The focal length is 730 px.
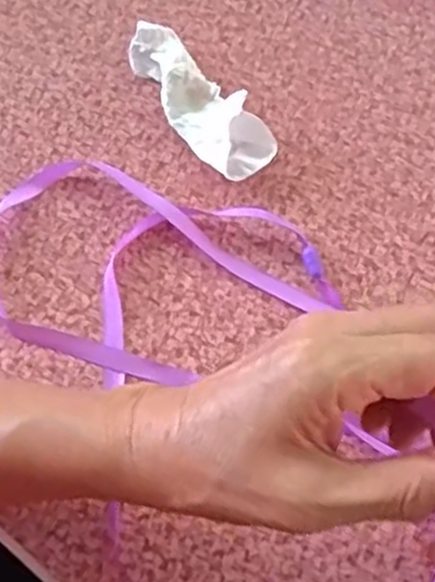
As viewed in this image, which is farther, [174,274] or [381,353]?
[174,274]

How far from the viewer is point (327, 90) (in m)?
0.423

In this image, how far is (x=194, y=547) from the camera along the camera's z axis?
362 millimetres

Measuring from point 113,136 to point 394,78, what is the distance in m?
0.173

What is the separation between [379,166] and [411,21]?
0.337ft

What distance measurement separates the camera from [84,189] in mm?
400

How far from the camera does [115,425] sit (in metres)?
0.293

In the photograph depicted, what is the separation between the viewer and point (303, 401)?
25.4cm

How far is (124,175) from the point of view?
403mm

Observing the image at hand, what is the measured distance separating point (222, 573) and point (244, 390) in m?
0.129

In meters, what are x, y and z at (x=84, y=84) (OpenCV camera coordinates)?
(-0.079, -0.122, 0.416)

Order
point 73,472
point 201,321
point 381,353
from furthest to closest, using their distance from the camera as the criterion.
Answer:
1. point 201,321
2. point 73,472
3. point 381,353

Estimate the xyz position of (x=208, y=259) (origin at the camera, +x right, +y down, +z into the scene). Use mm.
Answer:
(-5, -18, 396)

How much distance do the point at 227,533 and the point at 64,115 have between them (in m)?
0.238

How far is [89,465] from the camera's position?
0.948 feet

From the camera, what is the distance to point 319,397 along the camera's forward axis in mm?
252

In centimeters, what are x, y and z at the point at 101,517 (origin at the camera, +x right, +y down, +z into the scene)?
(-5.5, 10.5, 36.4)

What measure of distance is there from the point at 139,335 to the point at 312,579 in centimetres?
14.0

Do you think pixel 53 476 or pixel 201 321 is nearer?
pixel 53 476

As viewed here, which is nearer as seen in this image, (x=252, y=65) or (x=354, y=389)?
(x=354, y=389)

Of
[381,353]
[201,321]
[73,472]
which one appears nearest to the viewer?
[381,353]

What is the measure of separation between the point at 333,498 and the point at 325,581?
125 mm

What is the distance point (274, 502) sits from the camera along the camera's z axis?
0.259 meters
